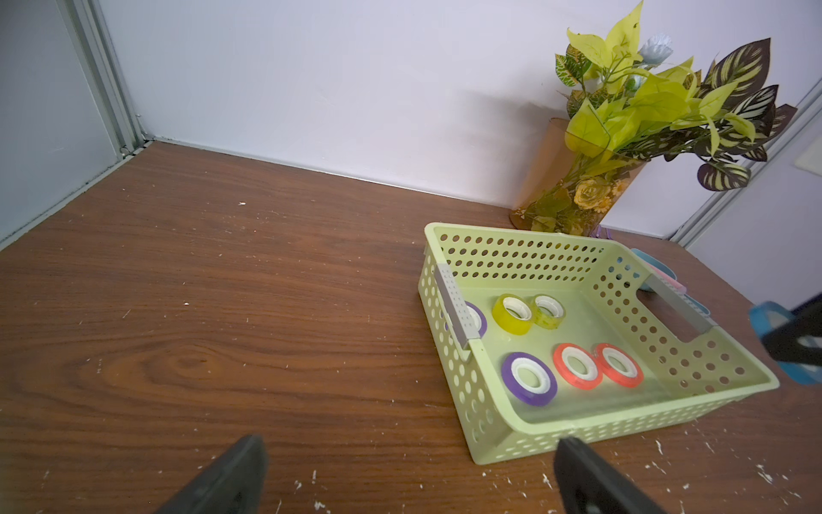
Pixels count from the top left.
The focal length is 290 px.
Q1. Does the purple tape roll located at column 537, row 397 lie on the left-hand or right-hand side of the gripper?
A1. right

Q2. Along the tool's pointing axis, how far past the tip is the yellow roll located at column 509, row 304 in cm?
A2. approx. 25.1 cm

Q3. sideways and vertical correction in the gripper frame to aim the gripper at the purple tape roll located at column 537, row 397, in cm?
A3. right: 12.3 cm and down: 13.6 cm

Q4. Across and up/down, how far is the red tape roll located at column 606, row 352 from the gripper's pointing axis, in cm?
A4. right: 23.9 cm and down: 14.7 cm

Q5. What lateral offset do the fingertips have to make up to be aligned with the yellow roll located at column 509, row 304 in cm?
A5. right: 12.5 cm

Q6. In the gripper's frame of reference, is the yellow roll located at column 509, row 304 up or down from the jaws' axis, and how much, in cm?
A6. down: 10.6 cm

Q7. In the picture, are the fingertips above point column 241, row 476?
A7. yes

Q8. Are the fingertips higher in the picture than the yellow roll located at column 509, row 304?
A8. no

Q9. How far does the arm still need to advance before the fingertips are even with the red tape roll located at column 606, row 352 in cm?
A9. approx. 21.5 cm

